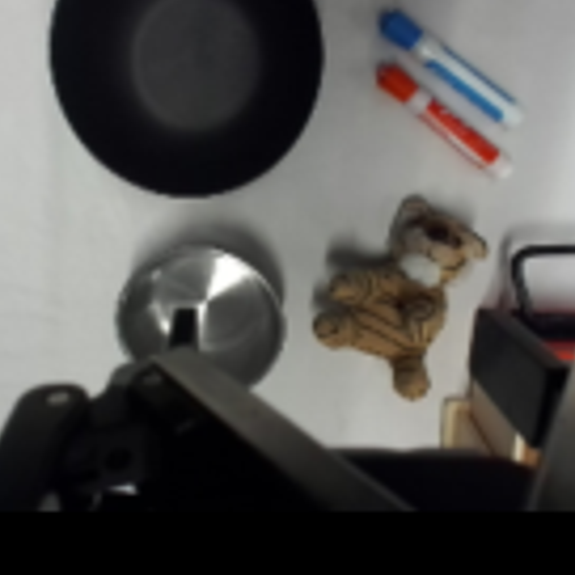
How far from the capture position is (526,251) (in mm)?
408

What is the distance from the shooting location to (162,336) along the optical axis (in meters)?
0.45

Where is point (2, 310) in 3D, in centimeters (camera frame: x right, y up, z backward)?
(-26.1, -2.2, -44.6)

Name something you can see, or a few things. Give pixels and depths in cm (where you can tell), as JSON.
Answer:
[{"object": "box", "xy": [572, 344]}, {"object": "tiger", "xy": [399, 293], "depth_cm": 40.3}, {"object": "black bowl", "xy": [188, 82], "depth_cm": 37.3}, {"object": "silver cup", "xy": [200, 302]}]

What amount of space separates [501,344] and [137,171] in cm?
28.2

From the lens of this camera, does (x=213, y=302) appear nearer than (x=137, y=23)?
No

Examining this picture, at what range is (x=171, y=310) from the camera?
0.45 m

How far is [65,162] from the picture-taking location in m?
0.39

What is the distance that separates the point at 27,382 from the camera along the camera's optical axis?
0.48 m

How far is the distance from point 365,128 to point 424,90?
4.9 centimetres

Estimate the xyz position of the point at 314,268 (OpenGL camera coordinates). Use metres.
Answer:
(0.022, 0.017, -0.437)

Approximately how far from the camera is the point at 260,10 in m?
0.35

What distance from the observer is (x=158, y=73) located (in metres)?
0.37

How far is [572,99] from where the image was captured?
15.35 inches

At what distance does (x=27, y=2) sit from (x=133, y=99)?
0.338 feet

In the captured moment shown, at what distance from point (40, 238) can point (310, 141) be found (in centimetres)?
24.3

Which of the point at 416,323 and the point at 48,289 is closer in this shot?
the point at 416,323

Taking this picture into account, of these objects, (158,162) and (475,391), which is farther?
(475,391)
